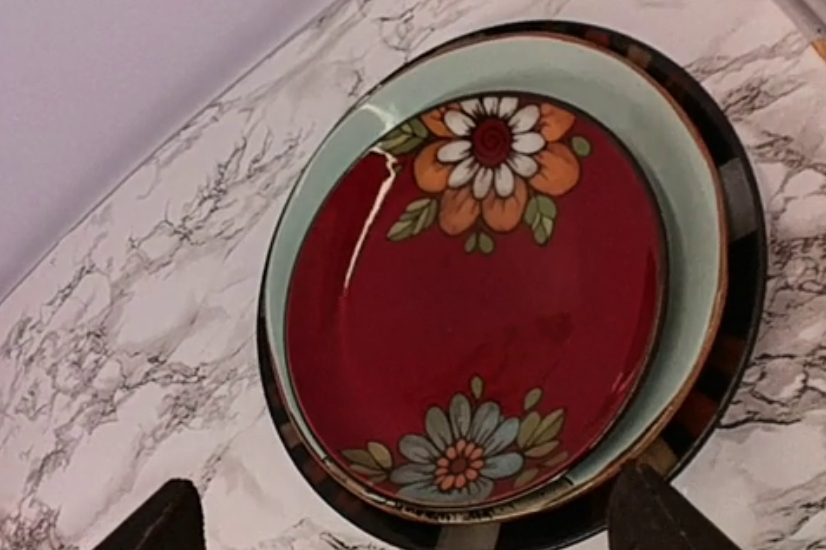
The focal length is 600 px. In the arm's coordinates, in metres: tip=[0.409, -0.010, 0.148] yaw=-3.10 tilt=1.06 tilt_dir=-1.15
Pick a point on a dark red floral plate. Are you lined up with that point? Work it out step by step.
Dark red floral plate: at (481, 275)
Going straight down, the gripper lands at: (573, 497)
Gap right in the image ≈ -0.029 m
Gap up in the image ≈ 0.083 m
Image right, in the arm's axes = (cos(yaw), sin(yaw)) = (cos(-3.10), sin(-3.10)) = (-0.999, -0.042)
Image up, in the arm's axes = (-sin(yaw), cos(yaw)) = (0.042, -0.999)
Move = gap right × image right + gap up × image up = -0.029 × (-0.999, -0.042) + 0.083 × (0.042, -0.999) = (0.032, -0.082) m
Goal = tip + move = (0.409, -0.010) + (0.032, -0.082) = (0.441, -0.092) m
Distance to move = √(0.032² + (-0.082)²) = 0.088 m
Lined up (within 0.02 m)? 0.088 ≥ 0.02, so no
